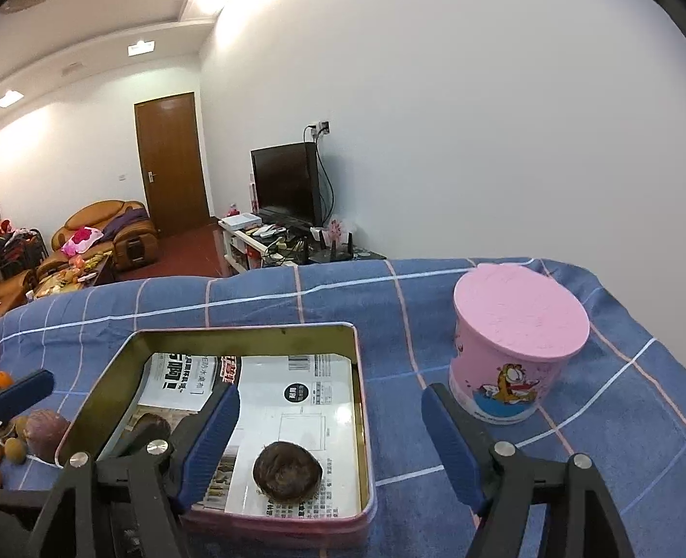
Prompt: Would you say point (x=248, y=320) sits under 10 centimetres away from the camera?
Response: no

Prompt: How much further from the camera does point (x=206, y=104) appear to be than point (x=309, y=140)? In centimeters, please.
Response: 158.9

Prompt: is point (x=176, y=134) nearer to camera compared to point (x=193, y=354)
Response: no

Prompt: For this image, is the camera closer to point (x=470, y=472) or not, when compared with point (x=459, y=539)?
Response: yes

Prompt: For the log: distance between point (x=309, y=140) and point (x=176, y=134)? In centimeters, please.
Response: 306.7

